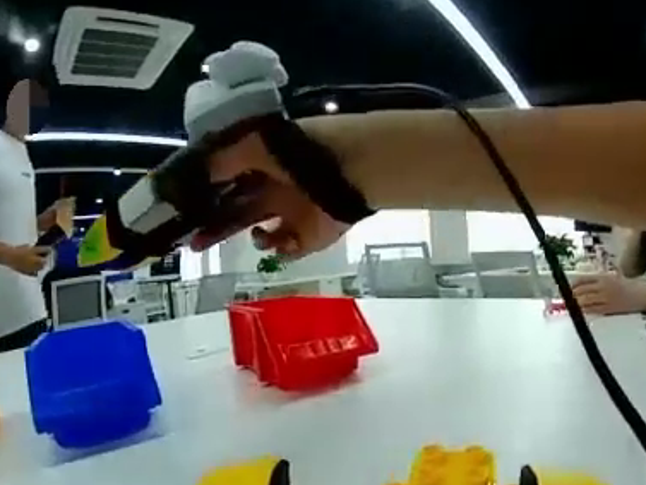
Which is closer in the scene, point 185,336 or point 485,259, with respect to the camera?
point 185,336

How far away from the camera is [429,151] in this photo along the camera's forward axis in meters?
0.184

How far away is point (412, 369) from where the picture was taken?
0.357 meters

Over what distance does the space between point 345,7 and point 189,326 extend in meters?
2.590

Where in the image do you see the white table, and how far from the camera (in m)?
[538, 391], 0.243 m

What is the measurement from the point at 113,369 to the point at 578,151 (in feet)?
1.490

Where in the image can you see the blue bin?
(91, 379)

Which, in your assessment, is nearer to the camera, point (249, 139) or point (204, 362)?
point (249, 139)

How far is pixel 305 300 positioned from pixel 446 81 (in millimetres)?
3832

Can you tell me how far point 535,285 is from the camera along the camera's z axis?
1.719 metres

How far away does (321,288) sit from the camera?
443.7 centimetres

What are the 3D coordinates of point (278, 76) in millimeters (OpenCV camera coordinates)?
(-35, -116, 233)

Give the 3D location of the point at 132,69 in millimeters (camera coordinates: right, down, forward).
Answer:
(-1479, -1338, 2235)

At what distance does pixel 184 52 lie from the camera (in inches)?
104.77

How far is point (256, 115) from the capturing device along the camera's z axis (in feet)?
0.704

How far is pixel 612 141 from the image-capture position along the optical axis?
0.140 metres

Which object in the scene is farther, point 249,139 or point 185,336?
point 185,336

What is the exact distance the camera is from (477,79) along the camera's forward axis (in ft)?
11.307

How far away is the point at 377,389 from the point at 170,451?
0.624 ft
